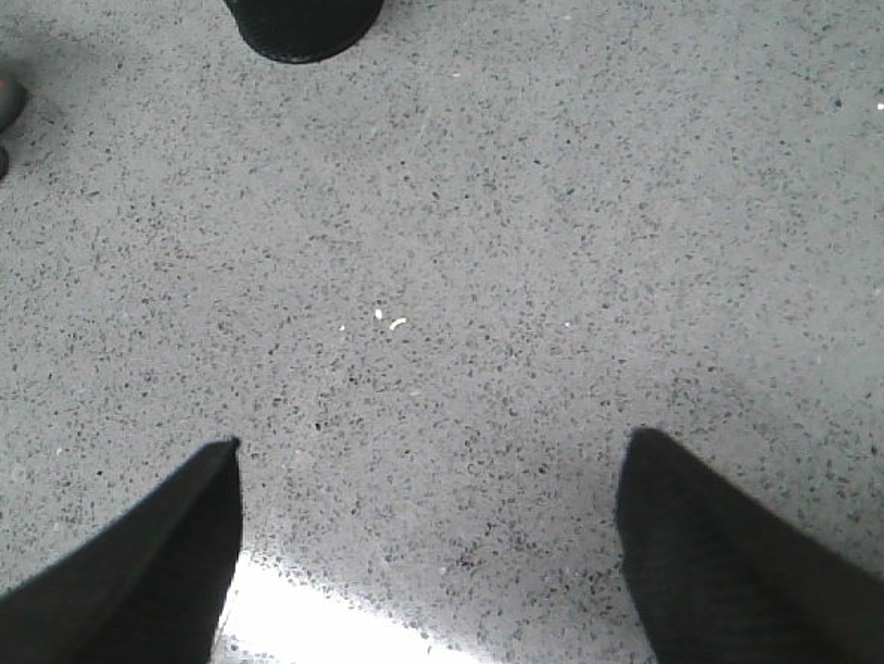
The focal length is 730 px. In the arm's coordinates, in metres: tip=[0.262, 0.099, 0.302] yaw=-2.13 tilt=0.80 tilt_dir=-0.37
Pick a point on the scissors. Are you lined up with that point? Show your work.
Scissors: pixel (3, 111)
Spot straight below the gripper: (530, 565)
Offset right in the image ≈ -0.262 m
Offset up in the image ≈ 0.240 m
Image right, in the arm's axes = (cos(yaw), sin(yaw)) = (cos(-2.13), sin(-2.13)) = (-0.531, -0.848)
Image up, in the arm's axes = (-sin(yaw), cos(yaw)) = (0.848, -0.531)
Move = offset right × image right + offset up × image up = -0.262 × (-0.531, -0.848) + 0.240 × (0.848, -0.531) = (0.343, 0.095) m
New position = tip + move = (0.262, 0.099) + (0.343, 0.095) = (0.605, 0.194) m
Distance to move = √(0.343² + 0.095²) = 0.356 m
Lined up (within 0.02 m)? 0.356 ≥ 0.02, so no
